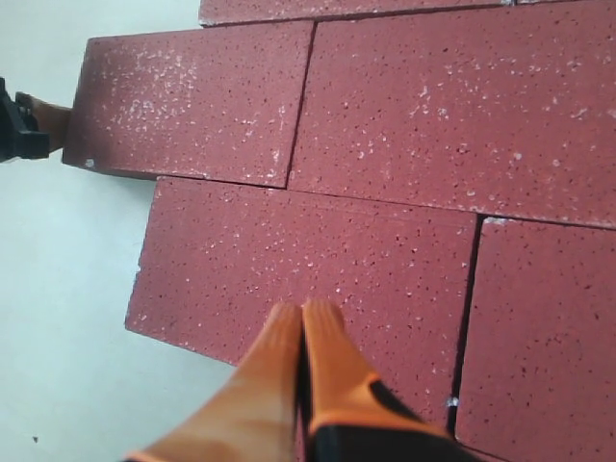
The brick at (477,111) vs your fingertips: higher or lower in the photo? higher
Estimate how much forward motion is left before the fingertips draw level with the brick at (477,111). 17.1 centimeters
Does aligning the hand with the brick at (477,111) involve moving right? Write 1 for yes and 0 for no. 1
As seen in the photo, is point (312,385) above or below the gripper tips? below
